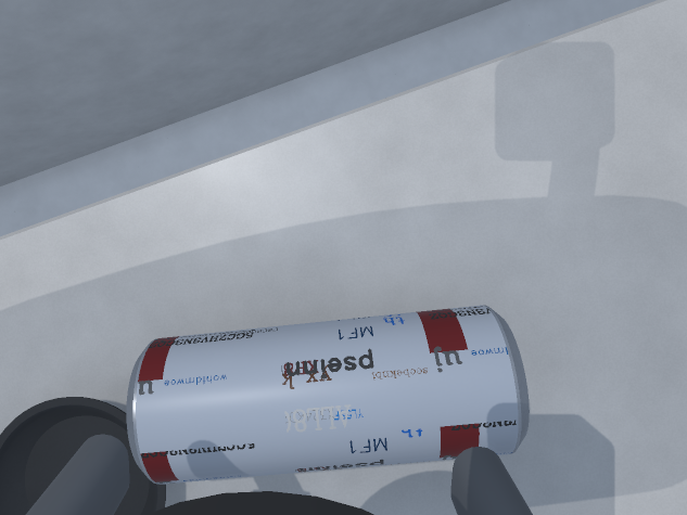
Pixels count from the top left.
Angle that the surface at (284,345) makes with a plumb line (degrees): 36°
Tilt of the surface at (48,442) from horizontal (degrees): 0°
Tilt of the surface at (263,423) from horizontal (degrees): 3°
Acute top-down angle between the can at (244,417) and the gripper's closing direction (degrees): 8°
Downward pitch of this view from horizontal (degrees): 89°
